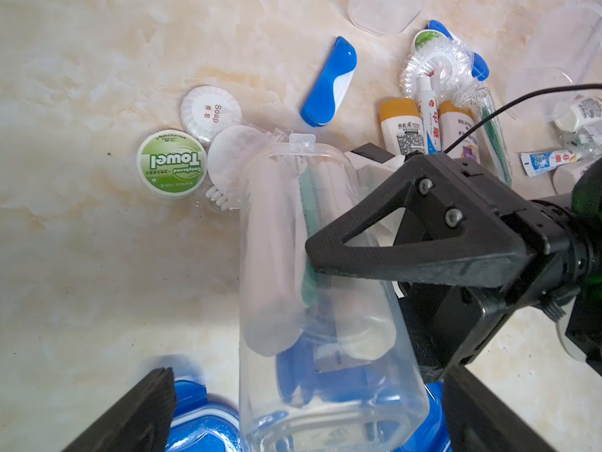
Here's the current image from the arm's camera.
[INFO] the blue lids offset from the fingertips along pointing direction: 45 millimetres
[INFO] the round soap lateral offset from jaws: left 74 millimetres
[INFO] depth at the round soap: 238 millimetres
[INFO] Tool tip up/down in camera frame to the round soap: up
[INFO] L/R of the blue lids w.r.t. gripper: left
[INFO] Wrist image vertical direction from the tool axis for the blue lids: down
